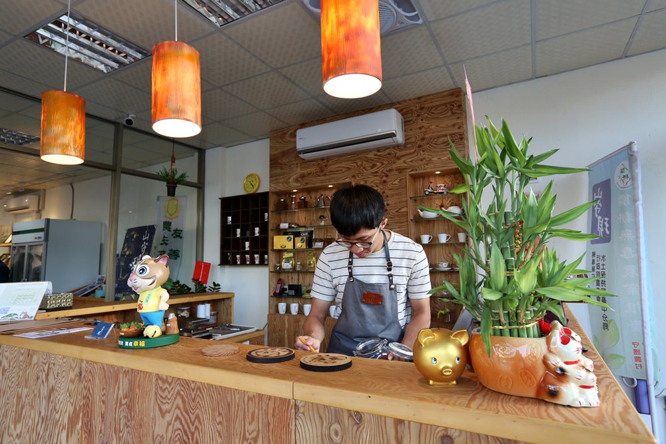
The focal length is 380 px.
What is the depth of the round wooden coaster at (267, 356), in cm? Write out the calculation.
Endpoints: (246, 355), (294, 355)
Physical size ≈ 16.0 cm
Apparent size = 294 - 246 = 48 px
Distance from the camera = focal length · physical size / apparent size = 380 · 16.0 / 48 = 126.7 cm
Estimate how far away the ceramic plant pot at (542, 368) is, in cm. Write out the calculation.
Endpoints: (471, 364), (593, 364)
Physical size ≈ 25.1 cm
Apparent size = 593 - 471 = 122 px
Distance from the camera = focal length · physical size / apparent size = 380 · 25.1 / 122 = 78.2 cm
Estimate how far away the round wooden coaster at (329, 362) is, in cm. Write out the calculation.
Endpoints: (299, 362), (352, 362)
Physical size ≈ 15.6 cm
Apparent size = 352 - 299 = 53 px
Distance from the camera = focal length · physical size / apparent size = 380 · 15.6 / 53 = 111.8 cm
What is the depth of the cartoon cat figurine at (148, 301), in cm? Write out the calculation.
Endpoints: (148, 255), (148, 337)
Physical size ≈ 32.8 cm
Apparent size = 337 - 255 = 82 px
Distance from the camera = focal length · physical size / apparent size = 380 · 32.8 / 82 = 152.0 cm
